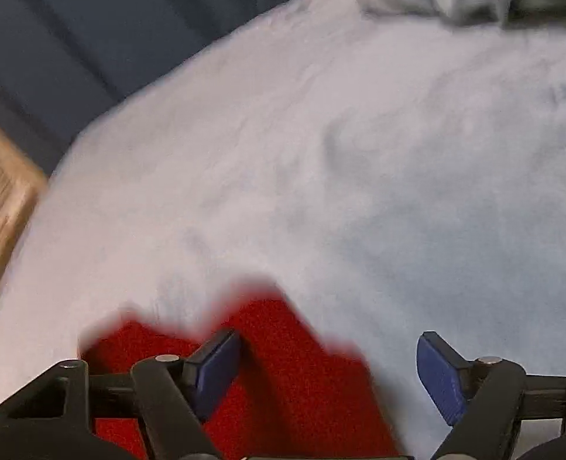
Input: Check whether the distance from the camera to the spot at pixel [323, 246] is below 600 millimetres.
Output: Yes
Input: Estimate the distance that separates the spot at pixel [143, 98] and the spot at pixel [83, 69]. I need it in millimetres. Answer in a sentence.
Output: I get 182 millimetres.
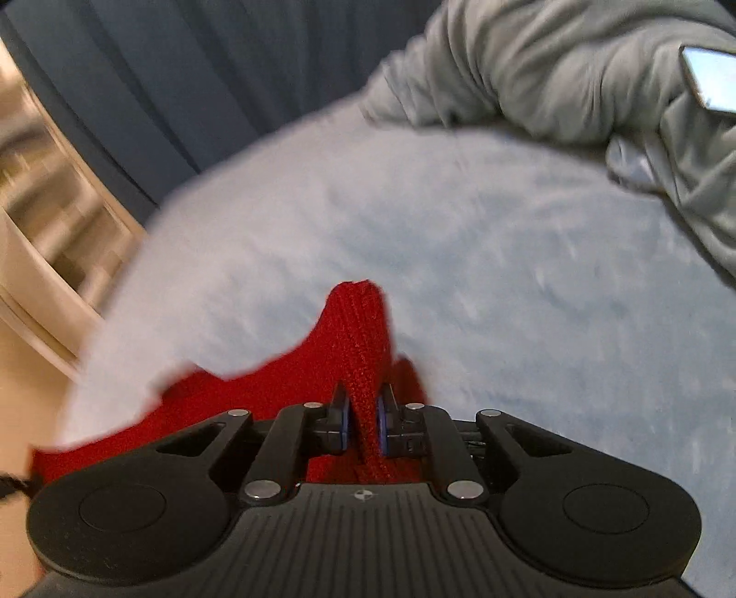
Input: Check whether the distance from the camera to the spot at pixel [505, 385] is below 100 millimetres.
Output: No
Input: Estimate the distance that separates the spot at pixel [661, 309] and the spot at pixel [158, 100]. I need it in millimetres. Answer in a sentence.
Output: I get 1371 millimetres.
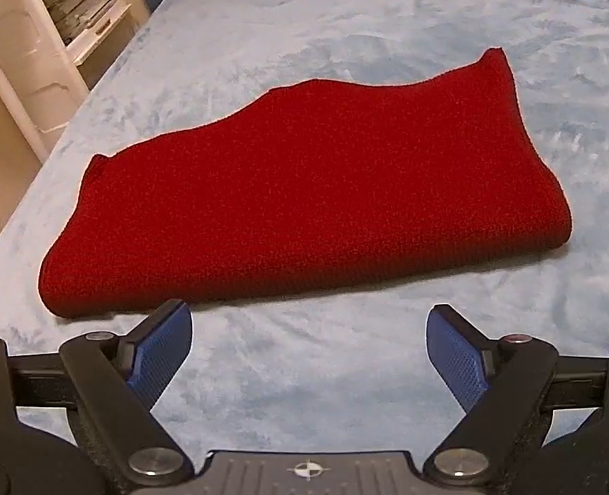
Input: Check whether the distance from the camera to the spot at pixel [180, 403] is below 220 millimetres.
Output: No
Input: Estimate the distance that separates the spot at pixel [461, 34] and the spot at pixel [434, 416]. I need it in millimetres. Answer in a sentence.
Output: I get 605 millimetres.
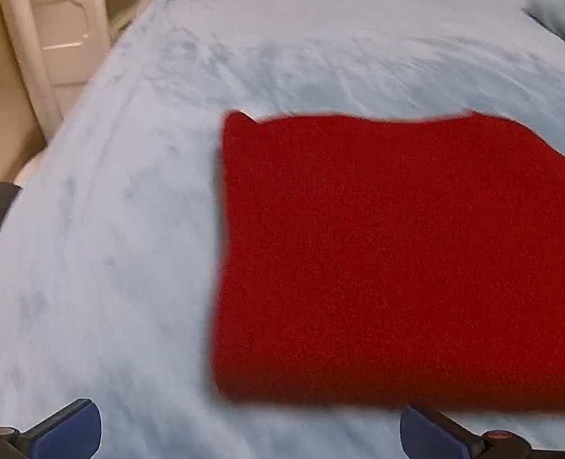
Input: Check whether the distance from the camera to the spot at pixel [336, 276] is below 180 millimetres.
Output: No
Input: Estimate the distance that separates the spot at pixel [419, 199] and the spot at pixel [561, 293]. I need it in millimetres. Answer in a sentence.
Output: I get 141 millimetres.
